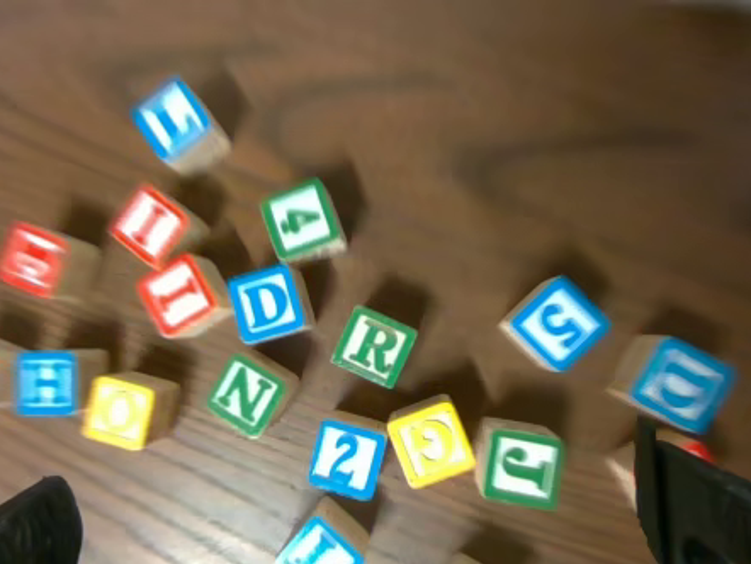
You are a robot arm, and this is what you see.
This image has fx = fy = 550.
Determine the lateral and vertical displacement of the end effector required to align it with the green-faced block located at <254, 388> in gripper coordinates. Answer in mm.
39 millimetres left, 68 millimetres down
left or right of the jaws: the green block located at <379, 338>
right
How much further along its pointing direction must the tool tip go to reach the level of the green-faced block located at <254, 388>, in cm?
14.0 centimetres
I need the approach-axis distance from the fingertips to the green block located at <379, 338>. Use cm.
14.3 centimetres
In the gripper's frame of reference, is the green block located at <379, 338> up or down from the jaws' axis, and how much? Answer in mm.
44 millimetres down
